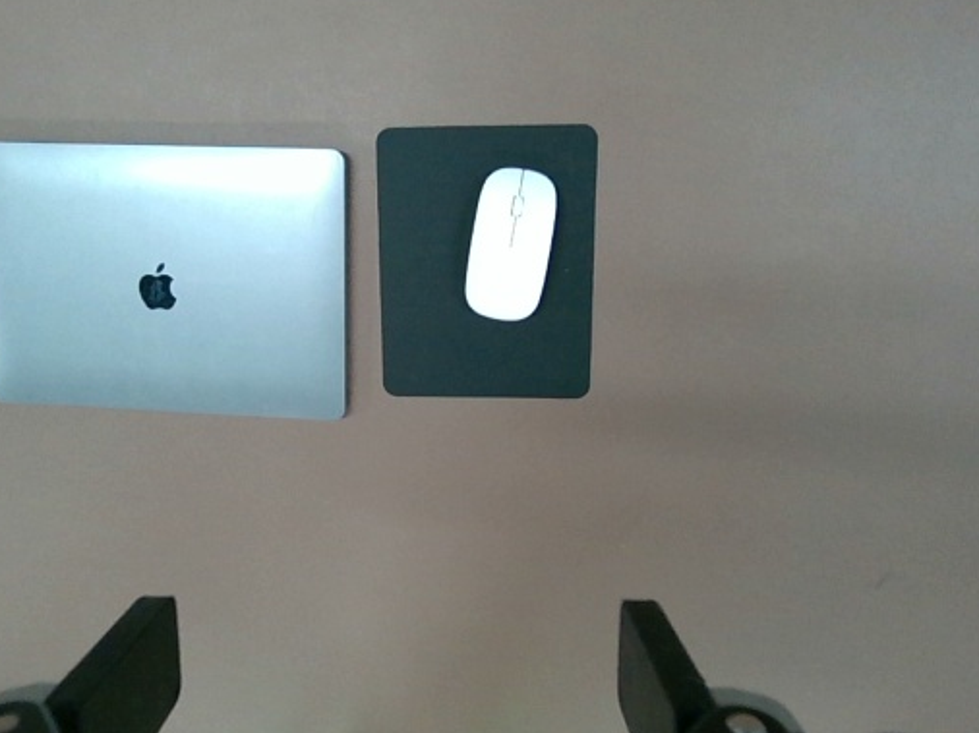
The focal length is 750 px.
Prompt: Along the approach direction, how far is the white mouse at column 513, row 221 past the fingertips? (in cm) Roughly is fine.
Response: 39 cm

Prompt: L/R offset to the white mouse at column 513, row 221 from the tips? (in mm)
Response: 59 mm right

